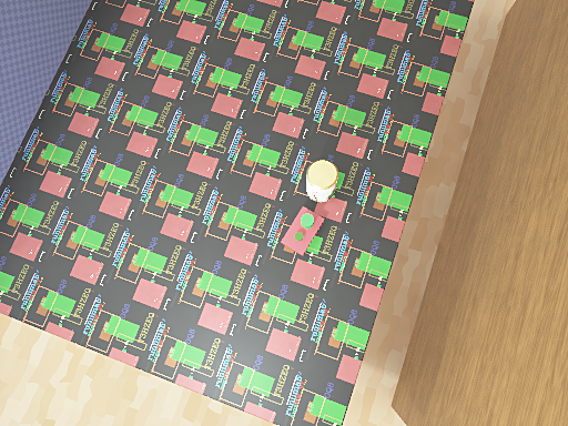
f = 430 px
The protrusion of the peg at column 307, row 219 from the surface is 3.3 cm.
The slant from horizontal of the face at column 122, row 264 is 0°.
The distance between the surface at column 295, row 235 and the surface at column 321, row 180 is 14.8 cm.
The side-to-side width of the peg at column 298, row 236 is 1.9 cm.
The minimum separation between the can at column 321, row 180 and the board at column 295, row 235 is 2.7 cm.
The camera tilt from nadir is 12°.
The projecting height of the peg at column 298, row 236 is 1.1 cm.
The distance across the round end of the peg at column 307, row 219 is 2.9 cm.
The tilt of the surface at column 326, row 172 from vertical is 90°.
